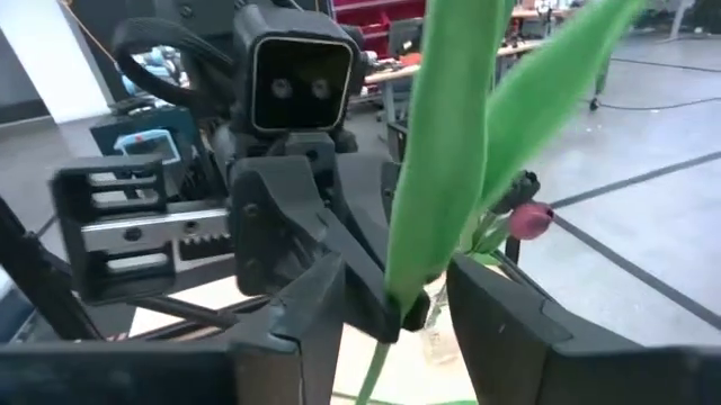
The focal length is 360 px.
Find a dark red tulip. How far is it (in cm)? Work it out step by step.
Position in the image: (532, 215)
Edges: (531, 203), (531, 239)
Span in the image = 239 - 203 = 36 px
Actual span ≈ 3.5 cm
Depth = focal length · actual span / span in the image = 360 · 3.5 / 36 = 35.0 cm
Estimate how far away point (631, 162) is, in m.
2.698
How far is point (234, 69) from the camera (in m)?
0.177
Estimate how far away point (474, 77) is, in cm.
7.1
